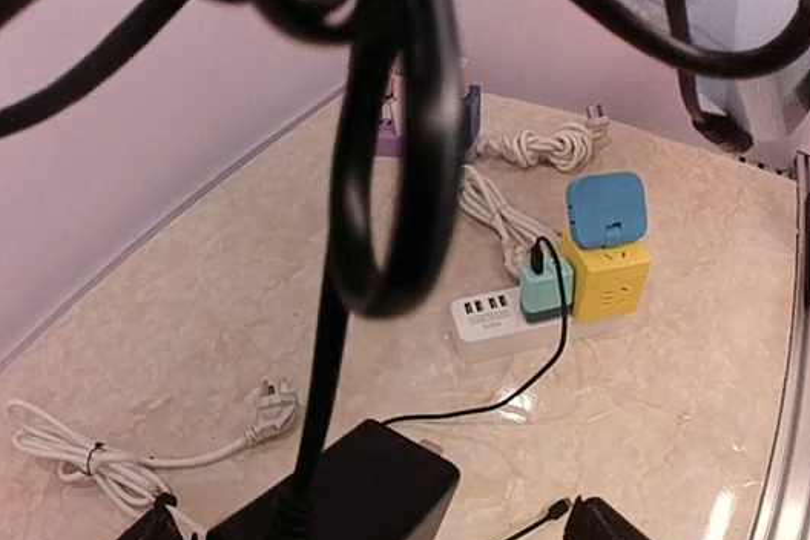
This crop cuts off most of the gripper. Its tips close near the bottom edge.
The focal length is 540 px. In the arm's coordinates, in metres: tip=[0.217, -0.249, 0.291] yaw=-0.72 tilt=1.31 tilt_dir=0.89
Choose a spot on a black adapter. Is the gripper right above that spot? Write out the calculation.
Black adapter: pixel (382, 491)
Where the gripper would land: (374, 534)
Gap right in the picture ≈ 0.001 m
Gap up in the picture ≈ 0.011 m
Picture right, in the arm's axes = (cos(yaw), sin(yaw)) = (cos(-0.72), sin(-0.72)) = (0.752, -0.659)
Picture up, in the arm's axes = (-sin(yaw), cos(yaw)) = (0.659, 0.752)
Move = gap right × picture right + gap up × picture up = 0.001 × (0.752, -0.659) + 0.011 × (0.659, 0.752) = (0.008, 0.008) m
New position = tip + move = (0.217, -0.249) + (0.008, 0.008) = (0.225, -0.241) m
Length of the move = √(0.008² + 0.008²) = 0.011 m
Lined up (within 0.02 m)? 0.011 < 0.02, so yes
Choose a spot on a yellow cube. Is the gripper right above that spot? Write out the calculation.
Yellow cube: pixel (609, 273)
Where the gripper would land: (374, 534)
Gap right in the picture ≈ 0.163 m
Gap up in the picture ≈ 0.254 m
Picture right, in the arm's axes = (cos(yaw), sin(yaw)) = (cos(-0.72), sin(-0.72)) = (0.752, -0.659)
Picture up, in the arm's axes = (-sin(yaw), cos(yaw)) = (0.659, 0.752)
Move = gap right × picture right + gap up × picture up = 0.163 × (0.752, -0.659) + 0.254 × (0.659, 0.752) = (0.290, 0.084) m
New position = tip + move = (0.217, -0.249) + (0.290, 0.084) = (0.507, -0.165) m
Length of the move = √(0.290² + 0.084²) = 0.302 m
Lined up (within 0.02 m)? 0.302 ≥ 0.02, so no
